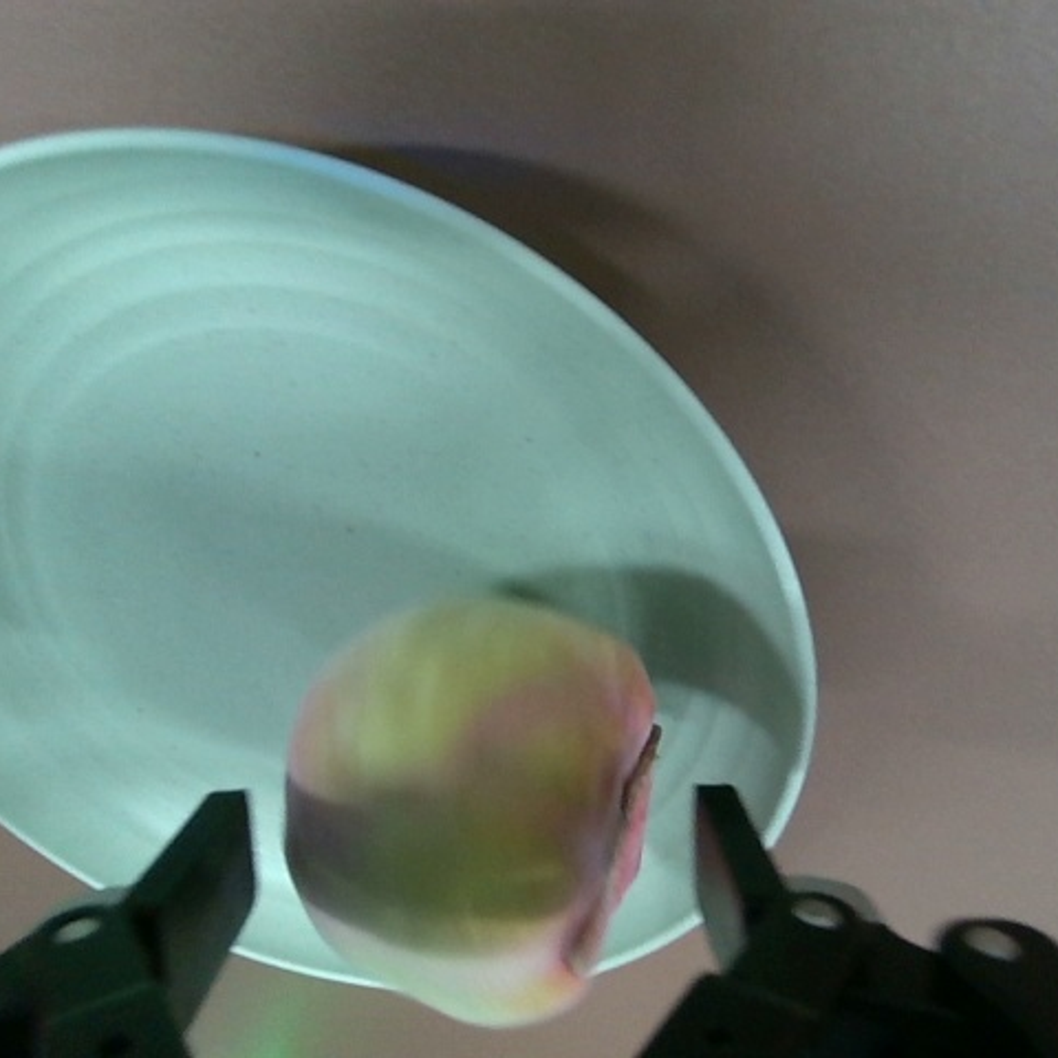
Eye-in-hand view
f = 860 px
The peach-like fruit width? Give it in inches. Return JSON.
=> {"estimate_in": 2.7}
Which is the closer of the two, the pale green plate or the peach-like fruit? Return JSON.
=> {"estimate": "peach-like fruit"}
